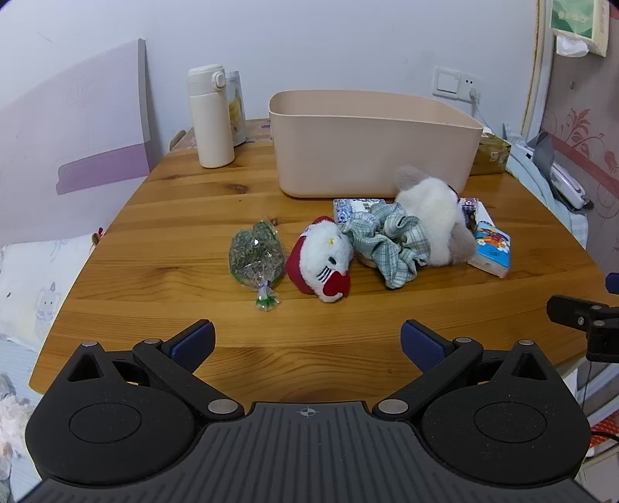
[request] How far from the camera would you say the fluffy white plush at <433, 221> is? Reply in plain English.
[reply] About 260 millimeters from the camera.
[request] Between the wooden table at <155, 271> and the blue tissue pack at <491, 248>, what's the distance? Reply in plain English.
[reply] 369 millimeters
[request] Based on this photo, what's the distance between the fluffy white plush at <433, 221> and the checked scrunchie at <391, 240>? Reply in plain English.
[reply] Straight line: 50 millimeters.
[request] In three-dimensional space, how far apart are the white thermos at <211, 116> and the green herb sachet at <255, 255>? Reply in plain English.
[reply] Roughly 289 millimeters.
[request] The wooden table at <155, 271> is how far from the camera? Reply in plain English.
[reply] The camera is 283 millimeters from the wooden table at <155, 271>.
[request] What's the range from the camera to the white thermos at <211, 116>? Reply in plain English.
[reply] I'd estimate 411 millimeters.
[request] Which of these two is further from the camera: the checked scrunchie at <391, 240>, the spot at pixel <209, 228>? Reply in plain English.
[reply] That's the spot at pixel <209, 228>.
